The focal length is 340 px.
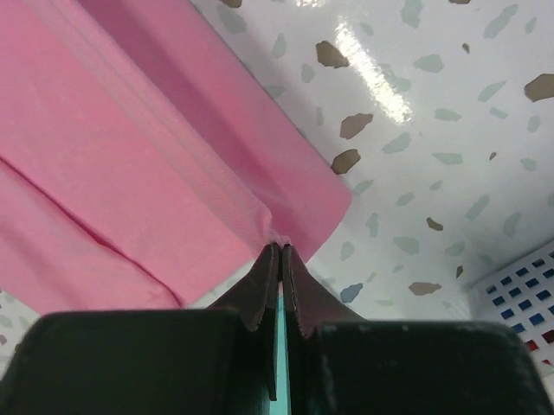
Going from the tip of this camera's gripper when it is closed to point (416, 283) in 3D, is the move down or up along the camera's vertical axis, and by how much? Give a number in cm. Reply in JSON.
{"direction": "down", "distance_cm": 3.3}

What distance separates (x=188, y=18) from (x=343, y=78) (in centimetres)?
8.6

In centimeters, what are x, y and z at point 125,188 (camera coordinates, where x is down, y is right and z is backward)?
(-1.6, -10.3, -22.0)

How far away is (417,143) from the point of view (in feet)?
0.66

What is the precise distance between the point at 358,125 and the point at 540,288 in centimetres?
13.9

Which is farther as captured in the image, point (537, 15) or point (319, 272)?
point (319, 272)

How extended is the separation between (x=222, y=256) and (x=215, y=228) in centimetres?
2.3

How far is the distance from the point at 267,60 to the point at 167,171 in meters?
0.09

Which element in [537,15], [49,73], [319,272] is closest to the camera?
[537,15]

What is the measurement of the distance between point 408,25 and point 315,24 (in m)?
0.05

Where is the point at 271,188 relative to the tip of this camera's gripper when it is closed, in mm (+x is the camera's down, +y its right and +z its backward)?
(-32, -6, -48)

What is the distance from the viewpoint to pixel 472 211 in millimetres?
218

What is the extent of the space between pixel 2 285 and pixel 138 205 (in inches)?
5.14

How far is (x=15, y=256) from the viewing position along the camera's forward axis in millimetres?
240

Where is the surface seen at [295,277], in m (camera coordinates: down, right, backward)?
(0.020, 0.004, -0.103)

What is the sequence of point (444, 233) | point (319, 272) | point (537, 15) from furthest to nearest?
point (319, 272)
point (444, 233)
point (537, 15)

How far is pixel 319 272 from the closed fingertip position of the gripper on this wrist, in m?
0.10

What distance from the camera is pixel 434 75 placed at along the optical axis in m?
0.18

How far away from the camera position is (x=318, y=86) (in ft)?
0.62

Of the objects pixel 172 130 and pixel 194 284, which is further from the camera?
pixel 194 284

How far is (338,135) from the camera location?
0.657ft

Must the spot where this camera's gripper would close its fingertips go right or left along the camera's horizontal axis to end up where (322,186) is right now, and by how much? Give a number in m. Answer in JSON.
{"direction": "right", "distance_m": 0.024}

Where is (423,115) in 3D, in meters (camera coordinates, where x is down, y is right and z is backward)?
(-0.055, 0.079, -0.192)

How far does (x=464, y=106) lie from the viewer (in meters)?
0.19

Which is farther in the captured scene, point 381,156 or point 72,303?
point 72,303

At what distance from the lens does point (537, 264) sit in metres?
0.21

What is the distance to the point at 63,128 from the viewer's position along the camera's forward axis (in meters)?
0.21
